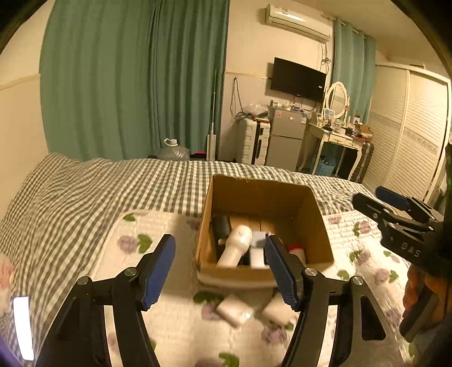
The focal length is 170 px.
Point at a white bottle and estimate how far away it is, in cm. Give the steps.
Pixel: (236, 246)
Edges: (225, 243), (246, 252)
Size in the image = √((246 - 225)² + (252 - 243)²) = 23 px
True size ≈ 4.1 cm
Depth = focal length × true size / size in the image = 170 × 4.1 / 23 = 30.3 cm
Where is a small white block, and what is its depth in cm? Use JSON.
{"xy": [258, 255], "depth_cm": 30.0}
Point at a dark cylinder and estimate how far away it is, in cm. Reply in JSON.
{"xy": [222, 226], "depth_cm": 37.1}
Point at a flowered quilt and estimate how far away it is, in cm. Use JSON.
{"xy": [175, 333], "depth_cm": 19.8}
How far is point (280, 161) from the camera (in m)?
1.916
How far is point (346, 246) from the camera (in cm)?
35.9
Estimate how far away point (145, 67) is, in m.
1.544
